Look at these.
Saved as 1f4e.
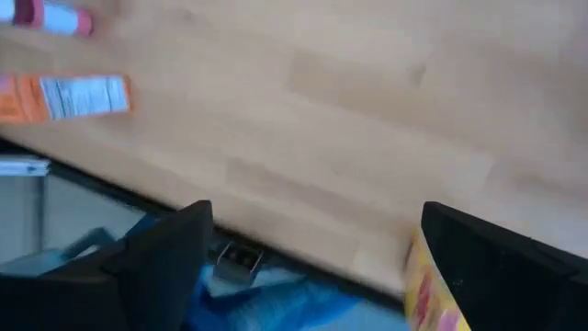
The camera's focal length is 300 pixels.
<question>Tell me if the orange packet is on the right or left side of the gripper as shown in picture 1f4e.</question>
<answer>left</answer>
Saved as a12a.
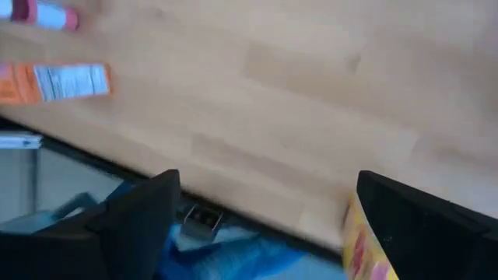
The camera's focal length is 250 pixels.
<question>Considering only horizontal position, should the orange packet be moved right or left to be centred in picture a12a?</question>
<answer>right</answer>
